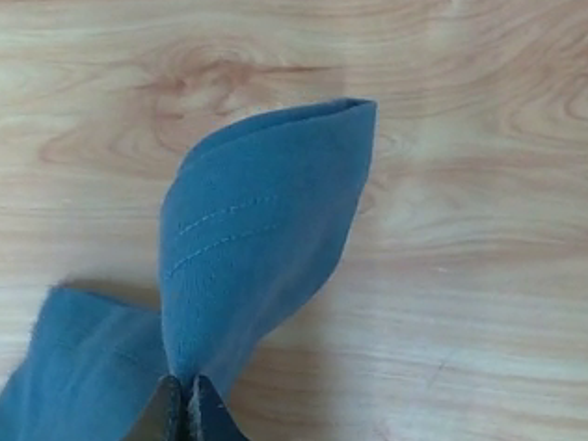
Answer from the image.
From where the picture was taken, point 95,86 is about 23.7 centimetres away.
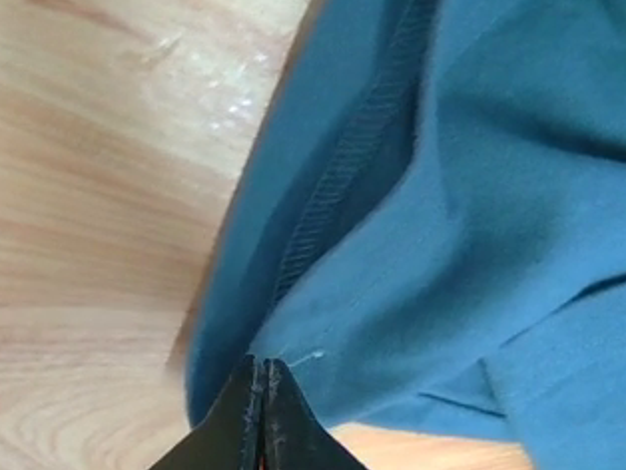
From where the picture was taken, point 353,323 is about 16.3 centimetres away.
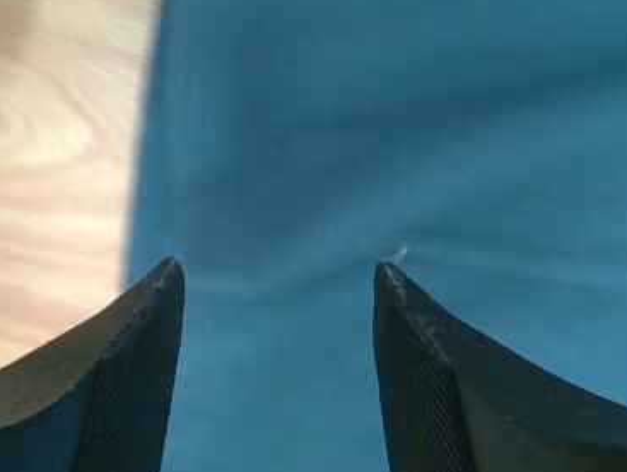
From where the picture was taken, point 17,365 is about 8.9 centimetres away.
